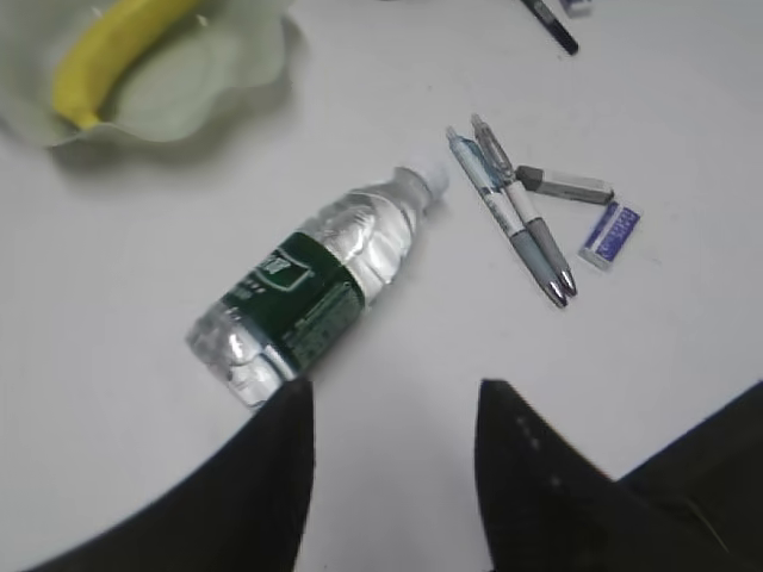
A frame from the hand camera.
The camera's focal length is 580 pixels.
[request] If the blue-and-white eraser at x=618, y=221 were picked up and set down at the curved yellow banana, which way would it have moved across the image: left or right?
[reply] left
[request] To reach the curved yellow banana, which way would the bottle need to slide across the image, right or left?
[reply] left
[request] Judging by the image, which way, down or up, should the curved yellow banana go to reach the bottle?
[reply] down
